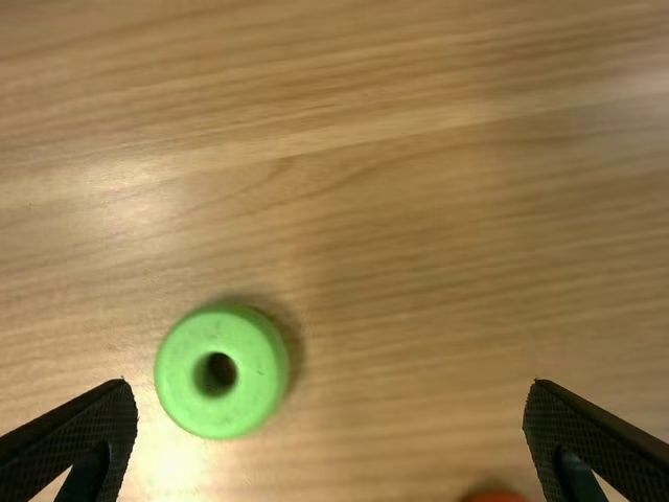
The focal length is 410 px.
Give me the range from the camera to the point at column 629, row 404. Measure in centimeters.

16.5

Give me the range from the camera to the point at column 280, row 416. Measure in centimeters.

17.0

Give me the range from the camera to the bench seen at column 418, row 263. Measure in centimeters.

17.3

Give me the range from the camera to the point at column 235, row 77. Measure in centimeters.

18.3

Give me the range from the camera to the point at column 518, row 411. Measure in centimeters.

16.7

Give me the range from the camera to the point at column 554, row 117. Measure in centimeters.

17.6

